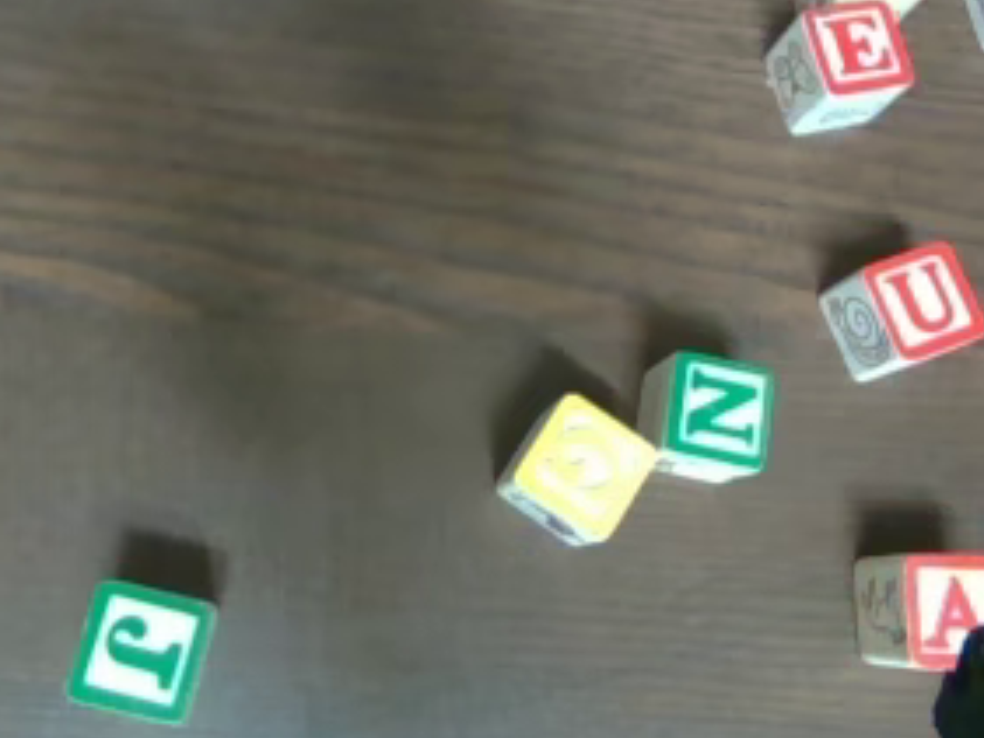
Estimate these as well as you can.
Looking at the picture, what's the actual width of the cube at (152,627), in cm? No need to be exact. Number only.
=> 3
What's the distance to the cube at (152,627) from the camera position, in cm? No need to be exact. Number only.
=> 29
